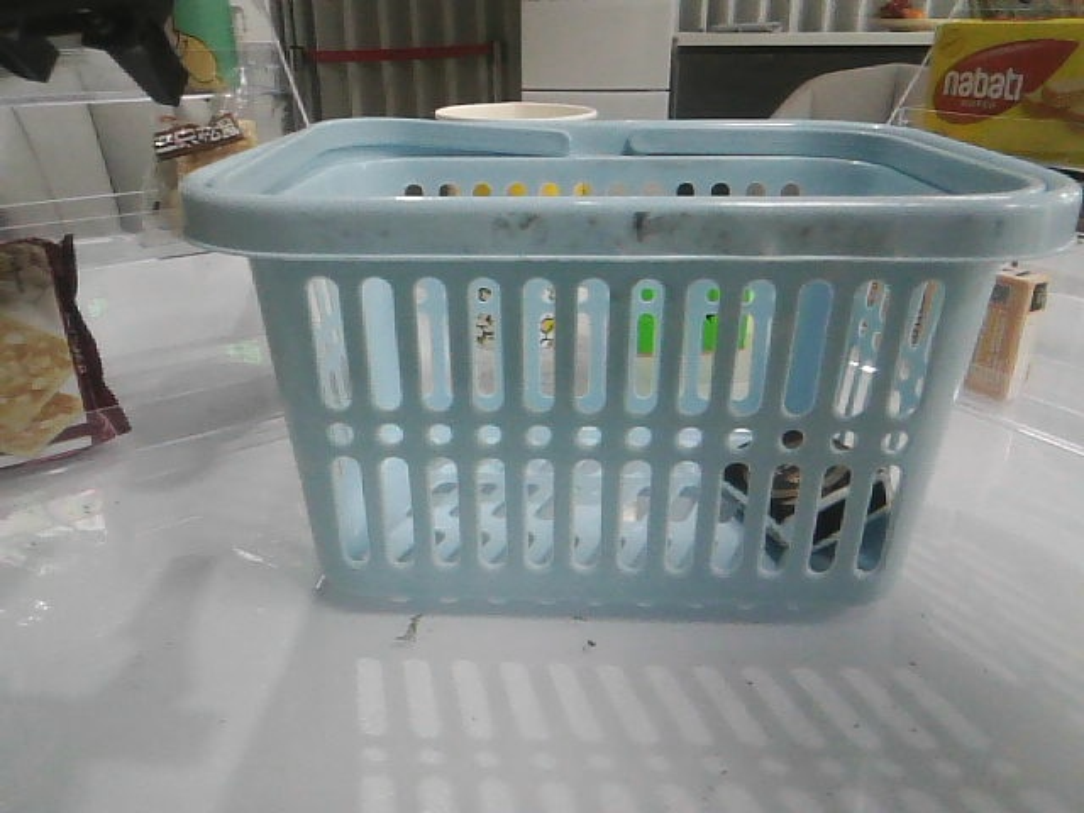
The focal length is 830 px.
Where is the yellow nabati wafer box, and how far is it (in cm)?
(1018, 87), 58.5 cm
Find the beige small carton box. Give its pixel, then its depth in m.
(1023, 295), 0.523 m
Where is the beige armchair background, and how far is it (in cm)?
(876, 95), 162.8 cm
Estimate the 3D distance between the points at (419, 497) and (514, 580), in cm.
5.5
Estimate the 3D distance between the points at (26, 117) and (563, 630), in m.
1.59
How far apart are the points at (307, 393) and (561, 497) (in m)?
0.11
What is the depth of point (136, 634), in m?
0.35
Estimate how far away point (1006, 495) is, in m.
0.45
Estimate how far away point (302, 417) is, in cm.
32.3
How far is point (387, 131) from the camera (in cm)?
46.2
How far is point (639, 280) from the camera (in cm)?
28.6
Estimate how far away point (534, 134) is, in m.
0.46
